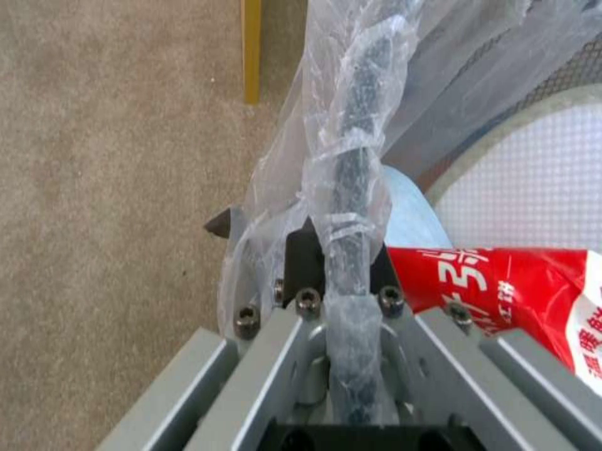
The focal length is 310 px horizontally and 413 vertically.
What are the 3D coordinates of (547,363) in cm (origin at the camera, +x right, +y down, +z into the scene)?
(6.0, 2.5, 7.4)

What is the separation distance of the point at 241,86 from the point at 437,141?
0.43 meters

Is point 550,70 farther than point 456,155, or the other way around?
point 456,155

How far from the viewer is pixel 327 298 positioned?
100mm

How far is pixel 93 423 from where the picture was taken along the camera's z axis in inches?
12.66

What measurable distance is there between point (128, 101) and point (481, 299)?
1.790ft

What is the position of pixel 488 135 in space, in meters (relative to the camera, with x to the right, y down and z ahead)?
(0.116, -0.043, 0.188)

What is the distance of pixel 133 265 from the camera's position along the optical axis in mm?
394

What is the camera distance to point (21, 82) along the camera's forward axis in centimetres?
48.6

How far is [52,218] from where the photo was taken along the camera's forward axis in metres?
0.40

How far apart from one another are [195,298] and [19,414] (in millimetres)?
190

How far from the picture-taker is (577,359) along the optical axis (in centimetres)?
10.9

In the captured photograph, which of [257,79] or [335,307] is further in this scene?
[257,79]

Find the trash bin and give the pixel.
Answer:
(351, 163)

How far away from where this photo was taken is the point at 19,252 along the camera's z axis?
376 mm

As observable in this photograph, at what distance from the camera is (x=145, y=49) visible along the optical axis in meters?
0.56

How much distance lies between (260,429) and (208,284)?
35.6 cm

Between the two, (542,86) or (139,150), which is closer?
(542,86)
